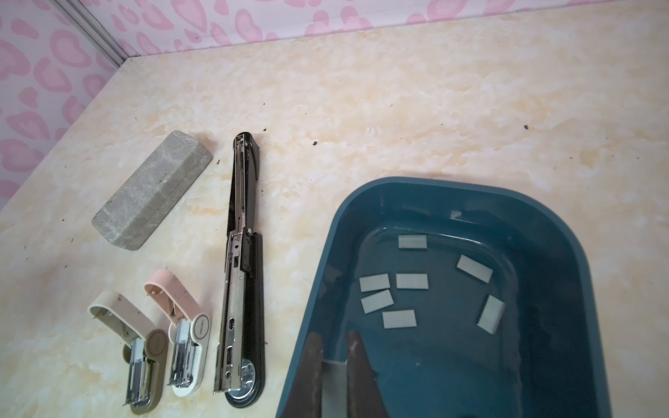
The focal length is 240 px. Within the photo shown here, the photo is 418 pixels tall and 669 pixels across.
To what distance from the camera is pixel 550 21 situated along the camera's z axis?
0.329 meters

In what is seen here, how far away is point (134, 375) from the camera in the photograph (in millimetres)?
227

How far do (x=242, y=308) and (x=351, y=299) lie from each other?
0.102 metres

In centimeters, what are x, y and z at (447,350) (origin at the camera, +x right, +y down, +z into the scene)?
(9.0, 10.5, 19.3)

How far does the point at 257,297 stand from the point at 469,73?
1.204 feet

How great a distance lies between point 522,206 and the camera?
0.175 m

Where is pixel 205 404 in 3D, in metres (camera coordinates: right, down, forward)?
(-0.119, 0.168, 0.219)

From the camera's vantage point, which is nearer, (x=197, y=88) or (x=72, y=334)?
(x=72, y=334)

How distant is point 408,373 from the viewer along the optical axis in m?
0.192

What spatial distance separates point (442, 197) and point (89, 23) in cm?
85.4

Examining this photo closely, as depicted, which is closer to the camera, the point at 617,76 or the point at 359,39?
the point at 617,76

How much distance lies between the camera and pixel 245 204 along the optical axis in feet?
0.909

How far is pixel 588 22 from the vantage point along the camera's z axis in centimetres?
31.4

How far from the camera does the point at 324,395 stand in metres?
0.080

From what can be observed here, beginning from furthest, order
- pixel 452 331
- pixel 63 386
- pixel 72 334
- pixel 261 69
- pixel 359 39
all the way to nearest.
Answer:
pixel 261 69 → pixel 359 39 → pixel 72 334 → pixel 63 386 → pixel 452 331

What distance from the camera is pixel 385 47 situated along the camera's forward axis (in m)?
0.383

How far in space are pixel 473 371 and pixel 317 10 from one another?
54.2 centimetres

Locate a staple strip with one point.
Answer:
(334, 388)
